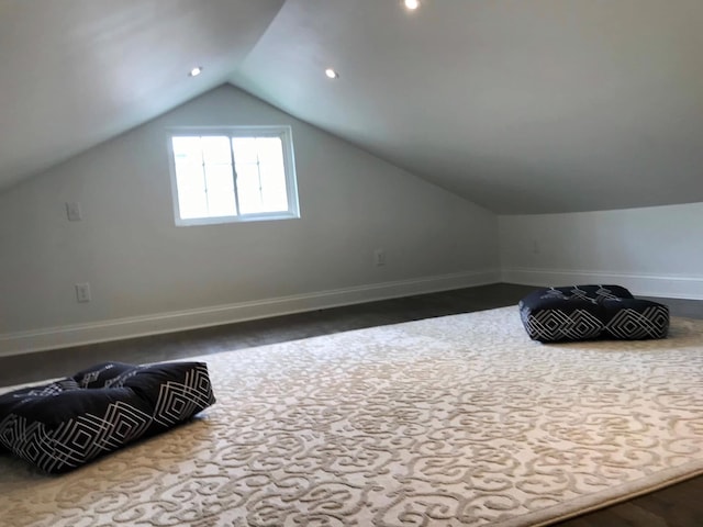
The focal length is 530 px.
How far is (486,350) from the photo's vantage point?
295cm

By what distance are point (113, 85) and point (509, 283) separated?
4.21m

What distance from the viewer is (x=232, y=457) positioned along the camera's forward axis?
183 cm

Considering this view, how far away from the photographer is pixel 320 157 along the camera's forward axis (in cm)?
504

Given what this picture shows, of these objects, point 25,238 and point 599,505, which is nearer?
point 599,505

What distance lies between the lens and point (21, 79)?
215cm

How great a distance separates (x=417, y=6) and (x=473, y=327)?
2.01m

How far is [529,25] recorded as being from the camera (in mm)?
2611

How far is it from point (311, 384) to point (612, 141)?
8.15 feet

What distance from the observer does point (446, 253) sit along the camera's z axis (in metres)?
5.61

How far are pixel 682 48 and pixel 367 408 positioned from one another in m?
2.15

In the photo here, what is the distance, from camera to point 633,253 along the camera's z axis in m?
4.35

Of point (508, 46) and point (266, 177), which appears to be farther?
point (266, 177)

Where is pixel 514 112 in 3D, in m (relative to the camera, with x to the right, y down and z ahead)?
(1.08, -1.00, 3.49)

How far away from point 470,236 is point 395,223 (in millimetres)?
903

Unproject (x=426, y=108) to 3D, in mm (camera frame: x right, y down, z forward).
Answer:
(550, -1136, 3867)

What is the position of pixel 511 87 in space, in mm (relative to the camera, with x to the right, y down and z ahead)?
(969, -1069, 3209)

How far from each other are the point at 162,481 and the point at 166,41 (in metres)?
2.18

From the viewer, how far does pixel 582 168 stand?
395cm

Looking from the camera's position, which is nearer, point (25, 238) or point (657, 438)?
point (657, 438)

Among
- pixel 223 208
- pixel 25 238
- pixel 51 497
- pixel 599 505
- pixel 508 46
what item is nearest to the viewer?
pixel 599 505

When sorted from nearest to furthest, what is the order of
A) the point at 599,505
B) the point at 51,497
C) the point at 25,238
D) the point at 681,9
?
1. the point at 599,505
2. the point at 51,497
3. the point at 681,9
4. the point at 25,238

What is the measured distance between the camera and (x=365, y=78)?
147 inches
